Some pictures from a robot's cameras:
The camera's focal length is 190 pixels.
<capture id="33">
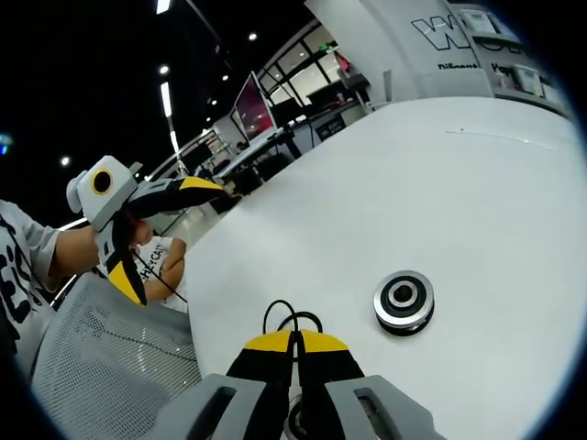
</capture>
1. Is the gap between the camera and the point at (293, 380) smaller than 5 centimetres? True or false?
false
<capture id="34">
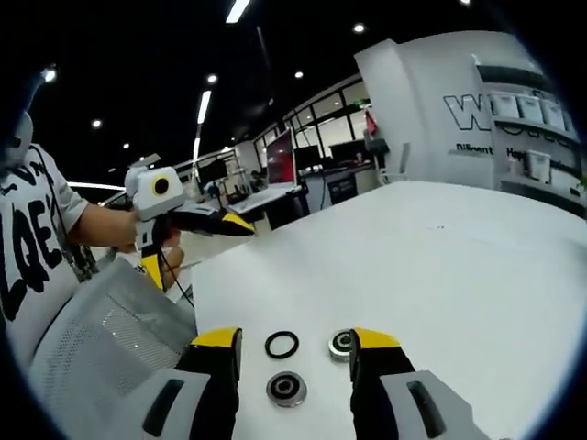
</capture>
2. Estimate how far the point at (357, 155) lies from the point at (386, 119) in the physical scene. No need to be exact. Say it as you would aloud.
sixty-three centimetres
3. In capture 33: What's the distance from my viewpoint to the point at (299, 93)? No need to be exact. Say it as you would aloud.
three hundred one centimetres
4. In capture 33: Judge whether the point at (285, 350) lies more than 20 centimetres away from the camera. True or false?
false
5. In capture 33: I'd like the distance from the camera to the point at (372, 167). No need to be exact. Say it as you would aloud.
thirty-one centimetres
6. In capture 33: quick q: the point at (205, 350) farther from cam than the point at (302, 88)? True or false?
false
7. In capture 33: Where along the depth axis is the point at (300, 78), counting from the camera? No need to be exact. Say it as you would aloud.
two hundred seventy-one centimetres
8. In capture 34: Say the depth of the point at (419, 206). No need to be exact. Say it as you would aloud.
fifty-seven centimetres
